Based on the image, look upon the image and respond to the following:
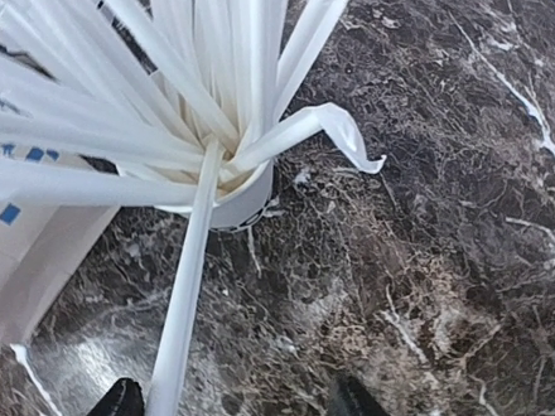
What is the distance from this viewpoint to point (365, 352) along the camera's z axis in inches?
11.05

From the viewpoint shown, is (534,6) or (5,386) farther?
(534,6)

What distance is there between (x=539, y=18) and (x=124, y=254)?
1.423ft

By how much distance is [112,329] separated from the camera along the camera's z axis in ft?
0.971

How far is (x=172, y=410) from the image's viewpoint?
0.091 metres

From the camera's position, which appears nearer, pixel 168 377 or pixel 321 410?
pixel 168 377

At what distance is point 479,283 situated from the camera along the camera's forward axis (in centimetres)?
28.6

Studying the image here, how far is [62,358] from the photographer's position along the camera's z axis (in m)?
0.292

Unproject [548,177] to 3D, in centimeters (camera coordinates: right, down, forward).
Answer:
(21.9, -2.1, 30.2)

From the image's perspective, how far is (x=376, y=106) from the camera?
328 millimetres

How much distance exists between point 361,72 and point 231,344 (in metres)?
0.234

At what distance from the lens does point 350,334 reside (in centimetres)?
28.5

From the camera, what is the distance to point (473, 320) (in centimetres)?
28.0

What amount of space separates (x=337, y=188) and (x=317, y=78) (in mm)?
94

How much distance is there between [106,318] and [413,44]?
1.095 ft

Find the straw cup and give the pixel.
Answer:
[236, 198]

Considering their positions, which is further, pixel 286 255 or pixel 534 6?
pixel 534 6

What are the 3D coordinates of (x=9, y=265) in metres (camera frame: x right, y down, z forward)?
(-0.167, 0.039, 0.233)
